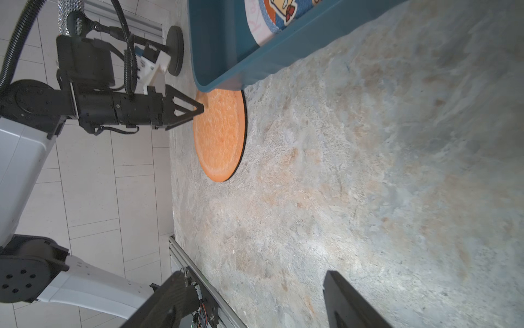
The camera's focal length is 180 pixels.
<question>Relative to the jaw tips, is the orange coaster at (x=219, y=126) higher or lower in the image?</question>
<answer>The orange coaster at (x=219, y=126) is higher in the image.</answer>
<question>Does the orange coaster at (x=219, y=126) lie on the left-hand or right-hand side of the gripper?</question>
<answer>For alignment with the orange coaster, the direction of travel is left.</answer>
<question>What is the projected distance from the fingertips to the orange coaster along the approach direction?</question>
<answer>The remaining forward travel before the fingers are even with the orange coaster is 31.4 cm.</answer>
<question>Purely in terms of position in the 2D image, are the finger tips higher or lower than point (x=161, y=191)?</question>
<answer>The finger tips are lower in the 2D image.</answer>
